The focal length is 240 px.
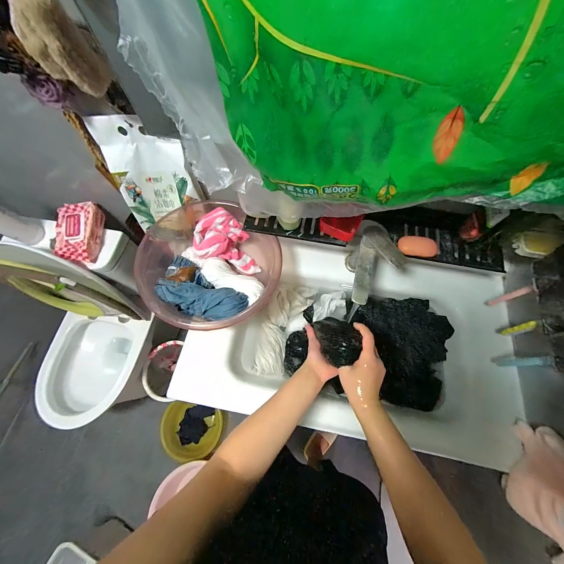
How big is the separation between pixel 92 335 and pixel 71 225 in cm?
60.0

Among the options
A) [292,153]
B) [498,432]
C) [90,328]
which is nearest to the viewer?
[292,153]

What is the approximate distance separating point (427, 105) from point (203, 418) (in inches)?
56.50

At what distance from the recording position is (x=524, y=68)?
0.20 meters

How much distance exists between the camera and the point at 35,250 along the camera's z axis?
805 millimetres

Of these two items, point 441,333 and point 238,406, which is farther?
point 441,333

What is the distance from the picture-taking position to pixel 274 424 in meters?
0.40

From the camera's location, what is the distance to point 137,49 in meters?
0.25

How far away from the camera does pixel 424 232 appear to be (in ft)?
1.87

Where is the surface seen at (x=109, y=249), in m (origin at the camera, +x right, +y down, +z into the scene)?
(-0.560, -0.106, 0.783)

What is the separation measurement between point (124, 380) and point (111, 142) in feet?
2.86

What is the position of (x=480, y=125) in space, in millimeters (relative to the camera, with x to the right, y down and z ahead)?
(195, -154, 238)

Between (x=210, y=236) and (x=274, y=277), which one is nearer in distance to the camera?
(x=274, y=277)

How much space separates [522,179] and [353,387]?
36.2 cm

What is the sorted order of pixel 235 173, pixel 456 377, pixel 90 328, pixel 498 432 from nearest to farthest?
1. pixel 235 173
2. pixel 498 432
3. pixel 456 377
4. pixel 90 328

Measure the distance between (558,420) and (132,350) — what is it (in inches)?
49.83

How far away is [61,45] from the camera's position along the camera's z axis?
1.056ft

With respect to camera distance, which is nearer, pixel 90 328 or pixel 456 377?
pixel 456 377

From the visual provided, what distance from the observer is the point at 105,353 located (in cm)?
115.0

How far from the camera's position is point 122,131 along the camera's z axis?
0.50m

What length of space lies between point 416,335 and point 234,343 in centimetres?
50.9

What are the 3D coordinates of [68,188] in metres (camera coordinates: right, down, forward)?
(-0.825, -0.360, 0.933)

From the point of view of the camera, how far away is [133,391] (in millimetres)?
1074
